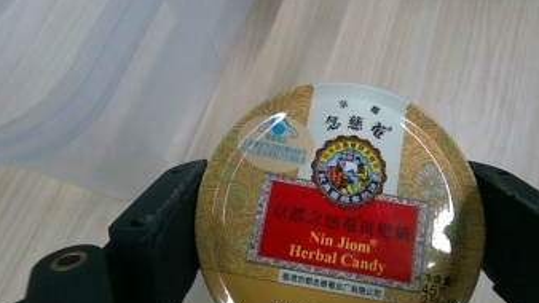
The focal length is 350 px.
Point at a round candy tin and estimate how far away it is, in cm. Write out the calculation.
Pixel: (338, 228)
Edge pixels: (196, 216), (482, 216)
Apparent span = 482 - 196 = 286 px
Actual span ≈ 6.7 cm
Depth = focal length * actual span / apparent span = 350 * 6.7 / 286 = 8.2 cm
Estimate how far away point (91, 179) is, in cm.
19.6
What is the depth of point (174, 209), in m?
0.07
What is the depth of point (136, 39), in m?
0.22
